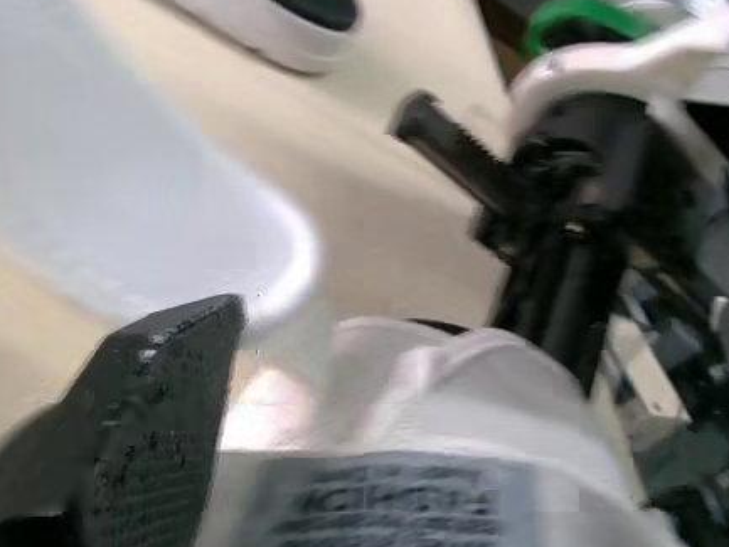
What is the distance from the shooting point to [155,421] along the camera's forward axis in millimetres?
71

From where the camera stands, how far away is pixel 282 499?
90 mm

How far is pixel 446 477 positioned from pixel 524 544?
0.042ft

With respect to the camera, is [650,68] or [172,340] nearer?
[172,340]

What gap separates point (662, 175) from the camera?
0.546 ft

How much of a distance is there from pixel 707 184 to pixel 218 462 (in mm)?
148

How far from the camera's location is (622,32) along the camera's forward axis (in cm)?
18.3

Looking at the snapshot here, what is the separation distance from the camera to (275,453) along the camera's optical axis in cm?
9.6

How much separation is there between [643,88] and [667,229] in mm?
38

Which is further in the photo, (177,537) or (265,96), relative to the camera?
(265,96)

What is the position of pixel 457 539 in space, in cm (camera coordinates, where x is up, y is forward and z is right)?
(-3.3, 8.1, 1.1)

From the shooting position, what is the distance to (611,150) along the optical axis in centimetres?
16.6

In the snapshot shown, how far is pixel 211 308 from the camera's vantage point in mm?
89

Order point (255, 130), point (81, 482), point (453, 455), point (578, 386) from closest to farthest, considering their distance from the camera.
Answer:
point (81, 482) < point (453, 455) < point (578, 386) < point (255, 130)

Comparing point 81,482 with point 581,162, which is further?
point 581,162

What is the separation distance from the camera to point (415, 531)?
0.082 m

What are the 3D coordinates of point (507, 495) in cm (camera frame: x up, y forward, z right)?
(-2.9, 8.7, 1.9)

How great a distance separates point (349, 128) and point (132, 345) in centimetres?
24.1

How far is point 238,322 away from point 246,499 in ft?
0.079

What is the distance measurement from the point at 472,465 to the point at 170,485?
0.039 metres

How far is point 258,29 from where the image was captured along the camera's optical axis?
28.5cm

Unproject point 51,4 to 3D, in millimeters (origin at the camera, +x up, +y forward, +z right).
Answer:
(39, 99, -45)

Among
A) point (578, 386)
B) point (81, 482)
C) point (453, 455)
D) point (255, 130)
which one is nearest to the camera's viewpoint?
point (81, 482)
